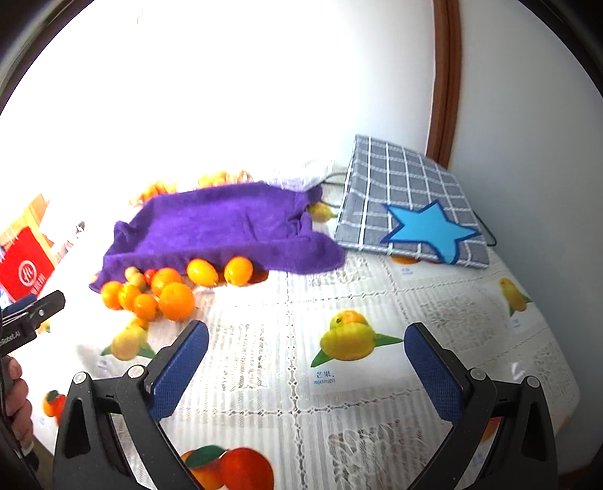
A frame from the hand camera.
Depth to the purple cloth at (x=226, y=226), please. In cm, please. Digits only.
36

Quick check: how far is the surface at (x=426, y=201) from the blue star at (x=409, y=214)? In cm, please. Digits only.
6

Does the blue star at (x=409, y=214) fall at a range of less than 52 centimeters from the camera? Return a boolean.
true

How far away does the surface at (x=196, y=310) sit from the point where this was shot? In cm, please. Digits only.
24

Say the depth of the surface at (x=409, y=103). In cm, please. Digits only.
47

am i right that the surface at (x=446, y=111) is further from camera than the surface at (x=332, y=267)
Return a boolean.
true

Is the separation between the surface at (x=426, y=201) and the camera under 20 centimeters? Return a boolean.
false

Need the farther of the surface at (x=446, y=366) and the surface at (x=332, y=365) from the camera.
surface at (x=332, y=365)

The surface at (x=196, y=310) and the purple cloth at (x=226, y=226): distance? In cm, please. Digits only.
17

